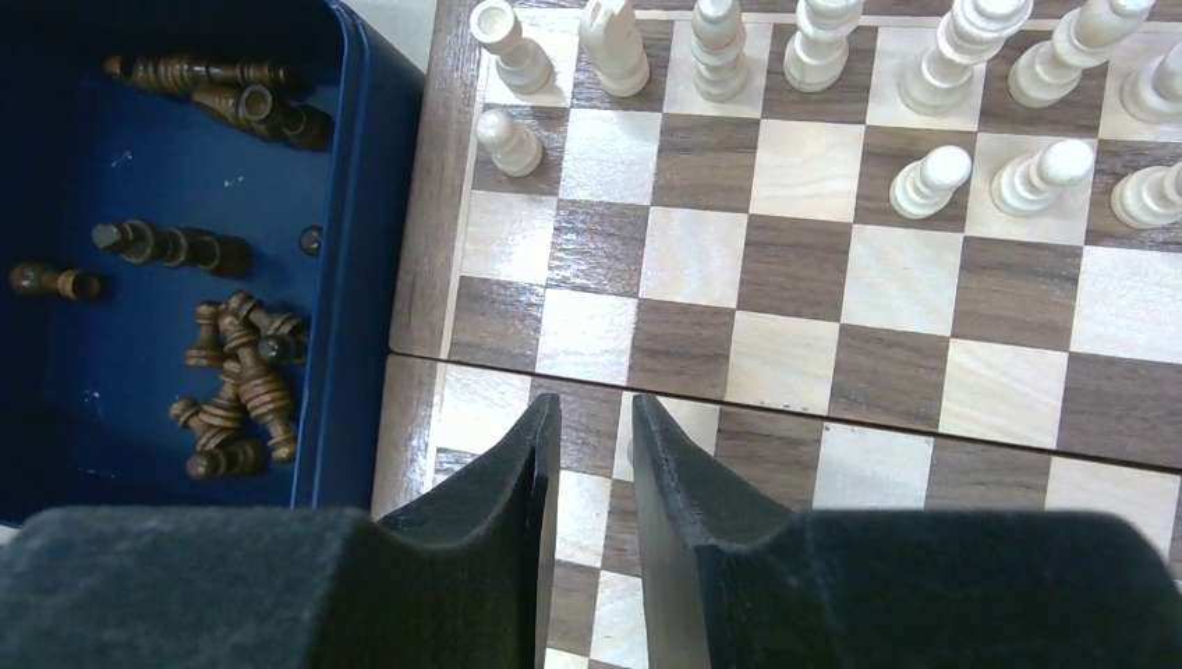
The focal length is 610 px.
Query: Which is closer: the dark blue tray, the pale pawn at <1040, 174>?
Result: The pale pawn
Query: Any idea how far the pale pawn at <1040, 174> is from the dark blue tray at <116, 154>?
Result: 348 mm
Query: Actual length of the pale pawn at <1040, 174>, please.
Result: 27 mm
